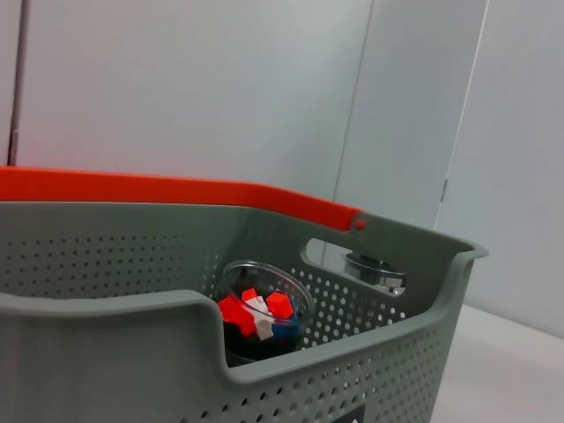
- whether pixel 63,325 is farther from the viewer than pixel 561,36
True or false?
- False.
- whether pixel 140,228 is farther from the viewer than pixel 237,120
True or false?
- False.
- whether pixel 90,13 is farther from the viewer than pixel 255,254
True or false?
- False.
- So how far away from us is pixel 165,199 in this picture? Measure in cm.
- 47.1 centimeters.
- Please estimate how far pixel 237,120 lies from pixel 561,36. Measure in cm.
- 60.9 centimeters.
